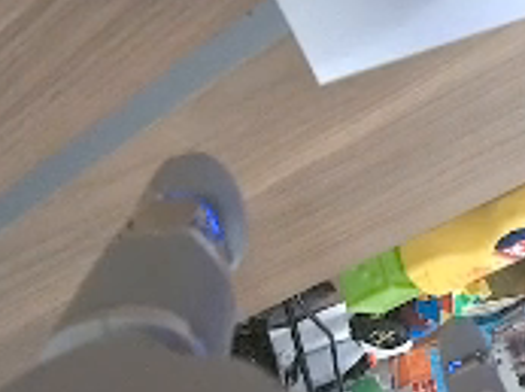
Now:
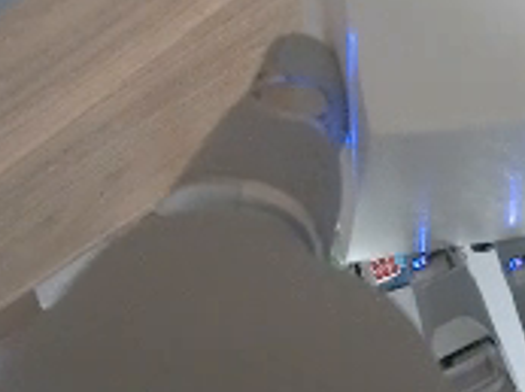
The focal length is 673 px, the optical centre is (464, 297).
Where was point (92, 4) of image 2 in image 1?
hidden
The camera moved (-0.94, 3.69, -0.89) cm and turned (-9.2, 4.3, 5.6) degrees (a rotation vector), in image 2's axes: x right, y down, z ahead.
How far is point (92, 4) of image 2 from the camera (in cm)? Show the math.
In image 1: hidden, so can't triangulate
Depth by eye ≈ 31.0 cm
